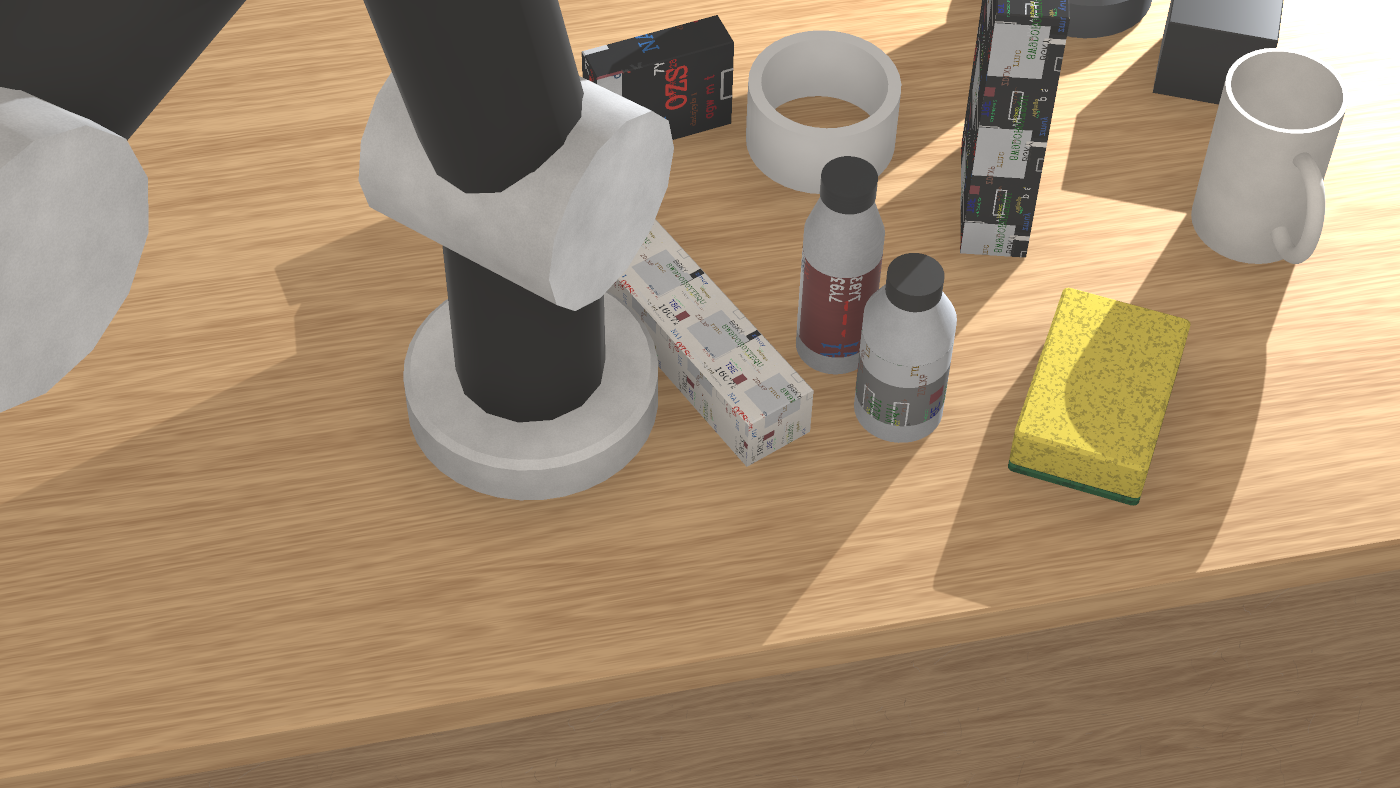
Operator: Please verify whether the lens is less than 9.2 feet from the box located at column 672, row 73. True or false?
Robot: true
Operator: I want to know how far the bottle located at column 839, row 265 is from the camera. Report lengths in feet. Digits only.
Robot: 4.1
Operator: Depth order question: does the spot at pixel column 467, row 148 come after the spot at pixel column 1179, row 163 going away from the camera? True or false?
Robot: false
